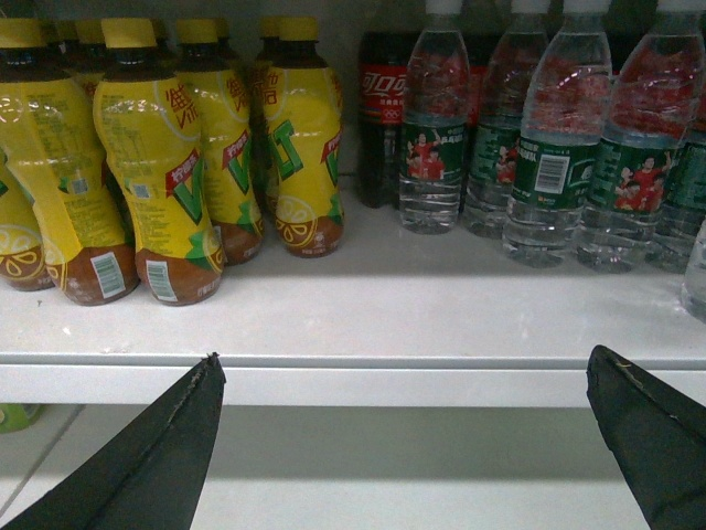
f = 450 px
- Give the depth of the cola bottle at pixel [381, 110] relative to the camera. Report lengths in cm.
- 47.1 cm, roughly.
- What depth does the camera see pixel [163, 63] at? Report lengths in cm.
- Close to 29.5 cm.
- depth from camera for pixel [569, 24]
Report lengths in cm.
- 33.4 cm.
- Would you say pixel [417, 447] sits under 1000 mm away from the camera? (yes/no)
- Yes
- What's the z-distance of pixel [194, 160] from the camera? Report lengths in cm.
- The depth is 31.8 cm.
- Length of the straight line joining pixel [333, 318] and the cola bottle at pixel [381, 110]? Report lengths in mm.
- That's roughly 245 mm.
